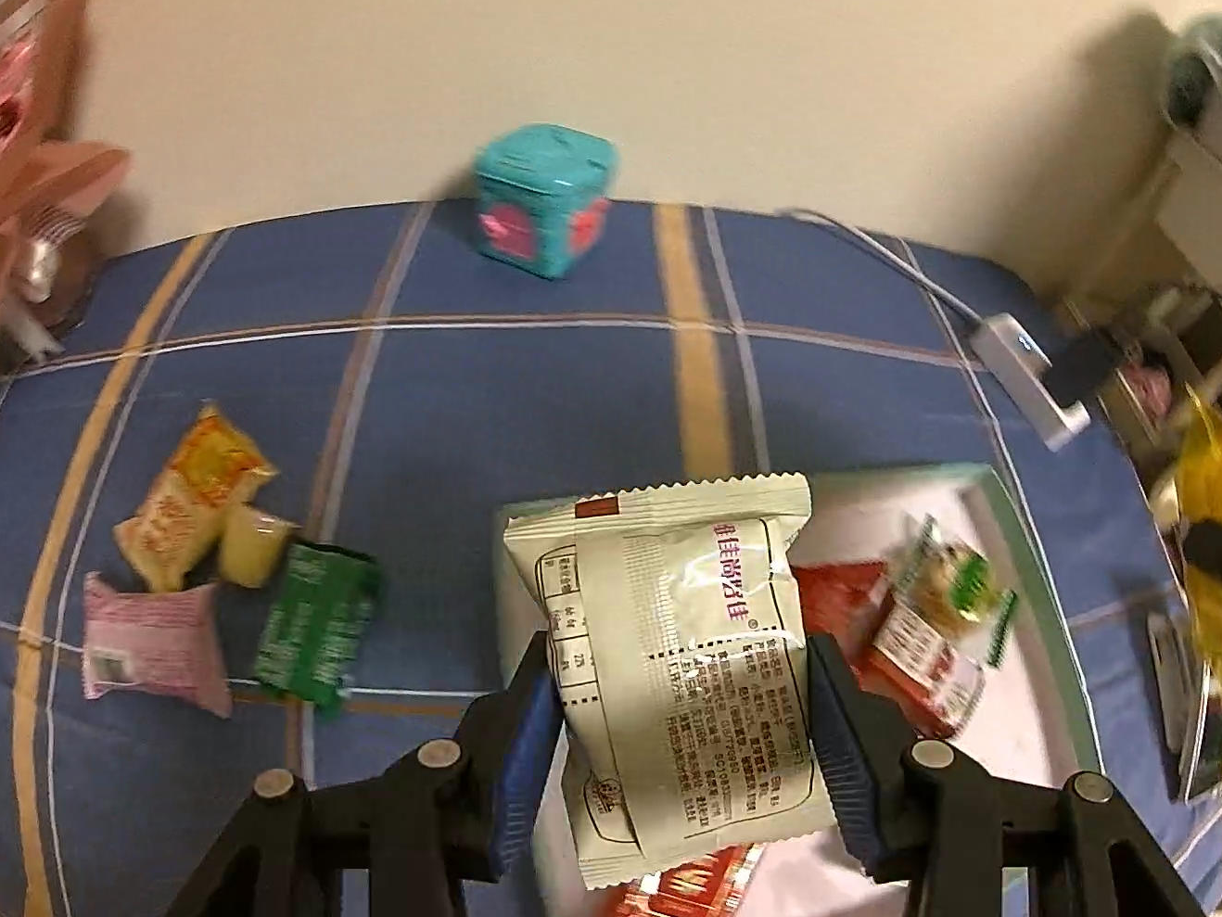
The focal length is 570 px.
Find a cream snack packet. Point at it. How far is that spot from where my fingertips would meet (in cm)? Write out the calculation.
Where the fingertips would meet: pixel (678, 649), depth ≈ 13.1 cm
Cream snack packet: pixel (668, 598), depth ≈ 10.4 cm
Forward = object depth - fingertip depth = 10.4 - 13.1 = -2.7 cm
Right of the fingertips ≈ -0.2 cm
Down from the fingertips ≈ -1.7 cm
Straight-line distance = √(forward² + right² + down²) = √((-2.7)² + (-0.2)² + (-1.7)²) = 3.2 cm
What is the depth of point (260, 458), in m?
0.244
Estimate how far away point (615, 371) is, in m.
0.335
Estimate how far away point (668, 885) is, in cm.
19.2
